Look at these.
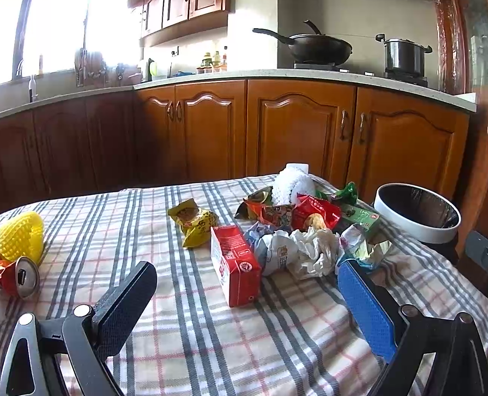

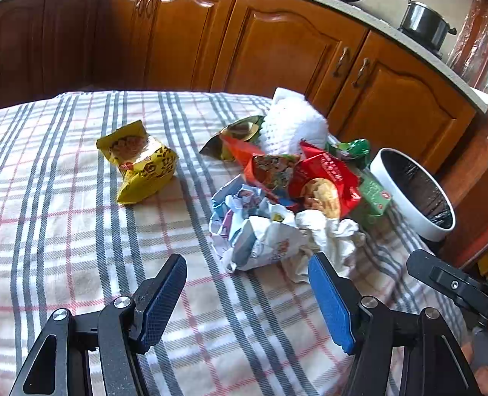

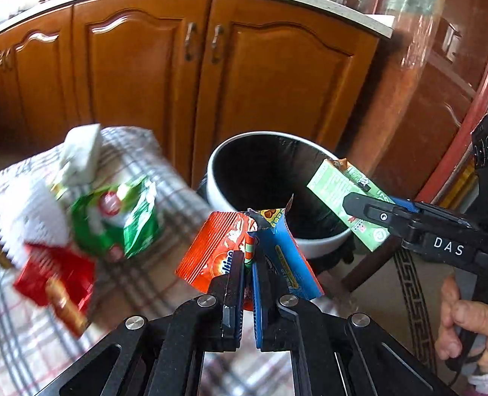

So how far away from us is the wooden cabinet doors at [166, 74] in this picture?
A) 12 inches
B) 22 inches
B) 22 inches
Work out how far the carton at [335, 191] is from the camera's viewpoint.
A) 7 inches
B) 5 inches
A) 7 inches
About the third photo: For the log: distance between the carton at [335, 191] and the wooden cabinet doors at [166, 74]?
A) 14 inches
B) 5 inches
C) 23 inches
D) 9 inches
C) 23 inches
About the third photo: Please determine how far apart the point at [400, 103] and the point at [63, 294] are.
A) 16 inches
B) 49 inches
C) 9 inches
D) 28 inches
D) 28 inches
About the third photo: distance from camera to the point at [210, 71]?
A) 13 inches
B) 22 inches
B) 22 inches
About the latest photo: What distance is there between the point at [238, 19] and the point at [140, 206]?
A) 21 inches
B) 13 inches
A) 21 inches
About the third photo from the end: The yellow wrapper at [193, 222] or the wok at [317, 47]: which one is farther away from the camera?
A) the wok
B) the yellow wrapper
A) the wok
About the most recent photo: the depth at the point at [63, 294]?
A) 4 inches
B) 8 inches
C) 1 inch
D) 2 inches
A) 4 inches
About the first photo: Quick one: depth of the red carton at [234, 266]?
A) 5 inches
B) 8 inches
B) 8 inches
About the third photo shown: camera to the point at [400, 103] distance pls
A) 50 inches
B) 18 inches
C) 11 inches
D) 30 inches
B) 18 inches
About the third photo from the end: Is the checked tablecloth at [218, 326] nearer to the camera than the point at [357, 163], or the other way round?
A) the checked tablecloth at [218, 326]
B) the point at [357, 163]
A) the checked tablecloth at [218, 326]
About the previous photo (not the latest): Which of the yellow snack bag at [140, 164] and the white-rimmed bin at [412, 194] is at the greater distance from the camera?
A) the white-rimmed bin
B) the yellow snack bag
A) the white-rimmed bin
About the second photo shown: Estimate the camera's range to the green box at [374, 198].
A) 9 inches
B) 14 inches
A) 9 inches
